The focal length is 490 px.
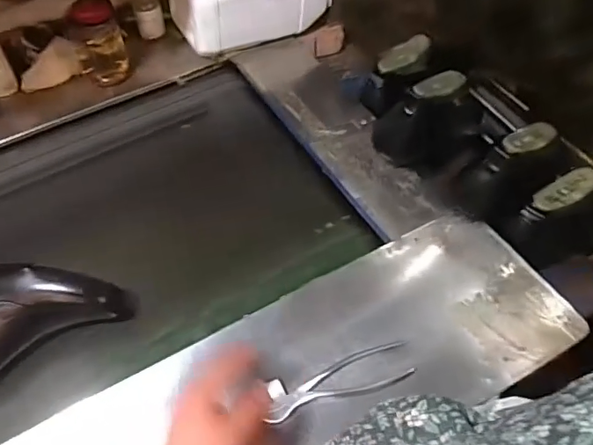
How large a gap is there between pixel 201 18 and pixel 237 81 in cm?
12.3

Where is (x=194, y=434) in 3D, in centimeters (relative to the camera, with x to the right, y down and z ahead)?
(-8.7, 17.8, 40.7)

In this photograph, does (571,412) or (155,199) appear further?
(155,199)

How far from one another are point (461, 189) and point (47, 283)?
58.3 cm

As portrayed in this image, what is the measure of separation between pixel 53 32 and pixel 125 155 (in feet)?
0.968

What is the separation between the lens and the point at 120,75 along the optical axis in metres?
0.876

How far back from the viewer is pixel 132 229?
82.2cm

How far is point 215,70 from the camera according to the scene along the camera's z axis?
90.9 centimetres

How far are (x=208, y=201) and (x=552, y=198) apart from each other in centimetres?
52.1

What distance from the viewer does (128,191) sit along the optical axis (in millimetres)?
821

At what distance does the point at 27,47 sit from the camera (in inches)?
33.79

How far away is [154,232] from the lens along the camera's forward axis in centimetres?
83.2

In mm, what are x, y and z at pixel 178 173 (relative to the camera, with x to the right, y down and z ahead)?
(-207, -85, 837)

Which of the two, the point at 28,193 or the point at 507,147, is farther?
the point at 28,193

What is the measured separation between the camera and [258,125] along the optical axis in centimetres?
84.2

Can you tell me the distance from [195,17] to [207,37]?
0.038 metres

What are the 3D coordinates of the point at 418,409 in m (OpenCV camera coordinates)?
(0.129, 0.201, 0.540)

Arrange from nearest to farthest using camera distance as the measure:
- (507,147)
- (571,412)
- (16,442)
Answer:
(571,412) < (16,442) < (507,147)

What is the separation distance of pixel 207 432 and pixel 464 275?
0.410 metres

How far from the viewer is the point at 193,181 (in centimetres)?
84.6

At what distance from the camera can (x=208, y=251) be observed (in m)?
0.851

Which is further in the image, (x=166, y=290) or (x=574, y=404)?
(x=166, y=290)

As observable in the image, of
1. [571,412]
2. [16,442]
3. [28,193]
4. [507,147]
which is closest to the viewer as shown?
[571,412]
